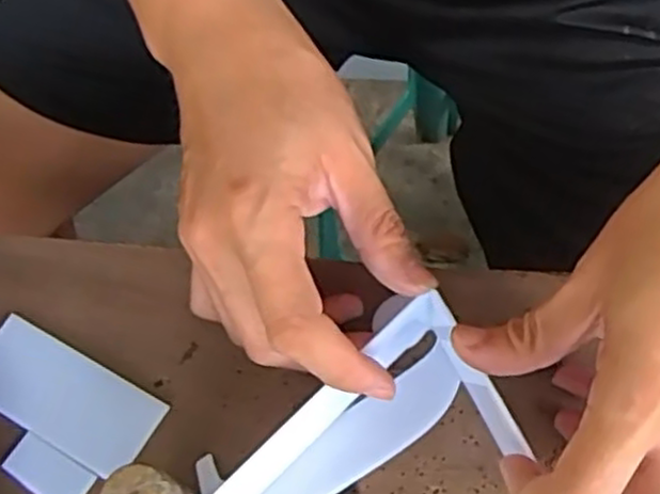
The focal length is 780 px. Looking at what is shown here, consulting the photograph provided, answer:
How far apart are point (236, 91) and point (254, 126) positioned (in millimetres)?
18

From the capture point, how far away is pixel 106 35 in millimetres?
523

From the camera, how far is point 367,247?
30.9 cm

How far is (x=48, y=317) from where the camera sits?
0.380 m

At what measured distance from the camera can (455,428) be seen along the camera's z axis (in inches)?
12.77

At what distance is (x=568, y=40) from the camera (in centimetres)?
42.7

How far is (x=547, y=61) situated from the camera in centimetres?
43.8

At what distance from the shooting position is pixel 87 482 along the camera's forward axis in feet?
1.105

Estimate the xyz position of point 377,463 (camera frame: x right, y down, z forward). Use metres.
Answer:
(0.021, 0.091, 0.322)

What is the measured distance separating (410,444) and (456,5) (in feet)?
0.802

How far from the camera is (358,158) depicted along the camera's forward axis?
1.011 feet

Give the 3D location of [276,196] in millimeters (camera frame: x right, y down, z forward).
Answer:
(-18, -17, 283)

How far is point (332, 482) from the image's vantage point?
32.1 centimetres

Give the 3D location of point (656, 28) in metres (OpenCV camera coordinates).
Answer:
(0.179, -0.119, 0.417)

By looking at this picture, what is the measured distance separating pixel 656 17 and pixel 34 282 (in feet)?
1.142
